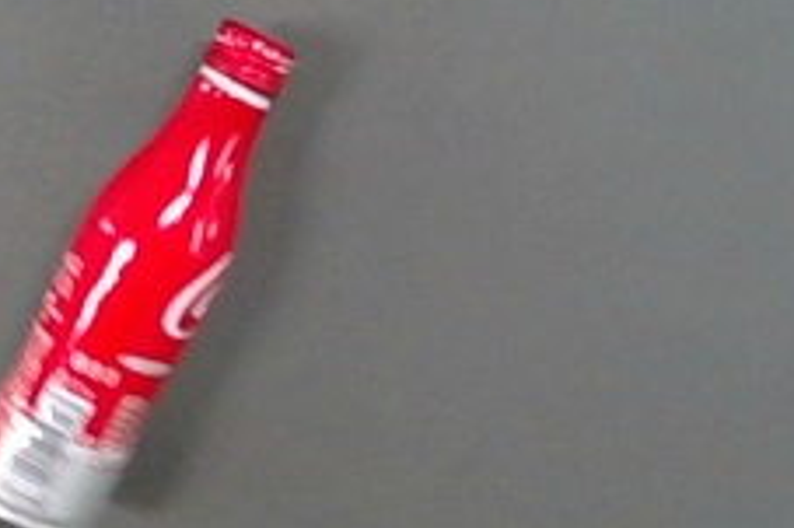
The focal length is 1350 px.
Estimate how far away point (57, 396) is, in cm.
46.1
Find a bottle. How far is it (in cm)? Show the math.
Pixel: (152, 246)
Edge pixels: (11, 518), (265, 36)
Apparent span = √((265 − 11)² + (518 − 36)²) = 545 px
Actual span ≈ 19.1 cm
Depth = focal length × actual span / apparent span = 1350 × 19.1 / 545 = 47.3 cm
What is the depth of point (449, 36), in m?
0.473
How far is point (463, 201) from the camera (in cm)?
48.3
